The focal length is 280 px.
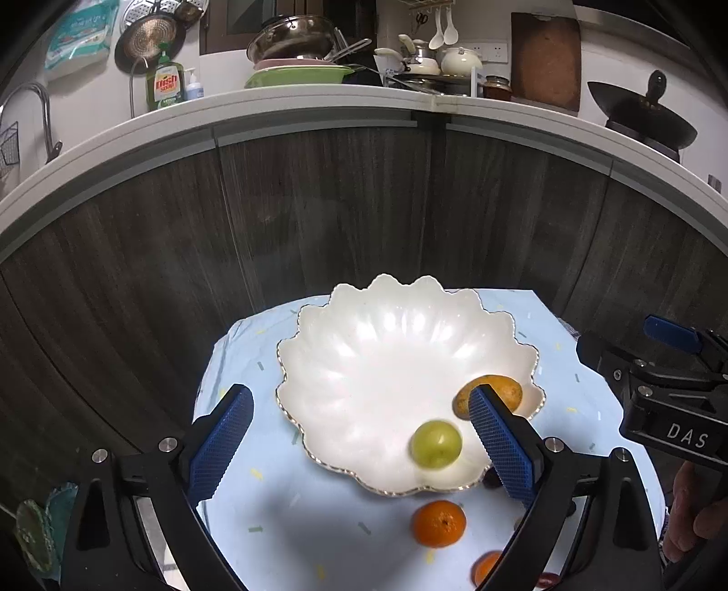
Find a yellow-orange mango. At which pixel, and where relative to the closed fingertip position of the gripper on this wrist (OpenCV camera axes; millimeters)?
(503, 387), offset (144, 44, 118)

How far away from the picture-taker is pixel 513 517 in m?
0.185

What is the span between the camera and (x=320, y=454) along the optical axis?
0.199 meters

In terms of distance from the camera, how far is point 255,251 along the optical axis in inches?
16.27

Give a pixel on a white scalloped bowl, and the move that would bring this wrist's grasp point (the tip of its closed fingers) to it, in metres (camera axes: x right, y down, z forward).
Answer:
[364, 346], offset (0.005, 0.013, 0.225)

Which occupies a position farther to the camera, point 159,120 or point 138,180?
point 138,180

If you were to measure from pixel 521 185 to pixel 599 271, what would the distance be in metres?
0.208

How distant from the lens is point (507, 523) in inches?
7.09

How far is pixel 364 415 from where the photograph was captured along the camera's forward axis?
0.284 metres

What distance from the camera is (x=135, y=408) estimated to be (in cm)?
37.3

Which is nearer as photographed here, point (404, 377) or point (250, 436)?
point (250, 436)

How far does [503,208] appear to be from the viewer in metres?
0.460

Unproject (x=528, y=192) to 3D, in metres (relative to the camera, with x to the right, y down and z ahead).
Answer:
(0.298, -0.209, 0.404)

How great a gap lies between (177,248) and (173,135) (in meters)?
0.159

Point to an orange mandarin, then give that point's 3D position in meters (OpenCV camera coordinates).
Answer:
[439,523], at (0.063, 0.173, 0.170)

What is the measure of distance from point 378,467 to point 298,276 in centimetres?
35.8

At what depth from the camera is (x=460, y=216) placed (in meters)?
0.551

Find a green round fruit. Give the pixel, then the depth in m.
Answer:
(436, 443), 0.219 m

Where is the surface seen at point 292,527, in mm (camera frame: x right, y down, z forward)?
(-62, 197, 190)

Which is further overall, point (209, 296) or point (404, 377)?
point (209, 296)

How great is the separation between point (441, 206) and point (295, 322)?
0.414m
